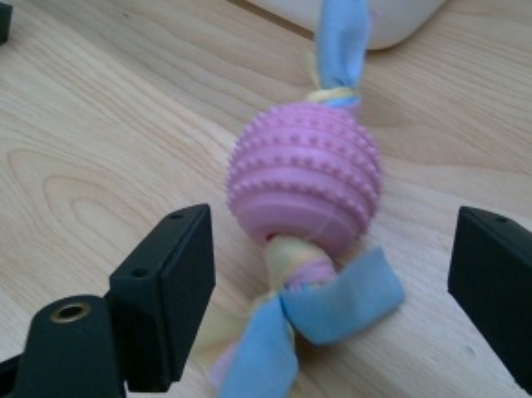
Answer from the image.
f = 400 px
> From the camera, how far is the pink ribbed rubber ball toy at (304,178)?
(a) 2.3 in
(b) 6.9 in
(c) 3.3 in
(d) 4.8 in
d
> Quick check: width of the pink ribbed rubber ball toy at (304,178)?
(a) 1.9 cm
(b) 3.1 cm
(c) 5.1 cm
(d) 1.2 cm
c
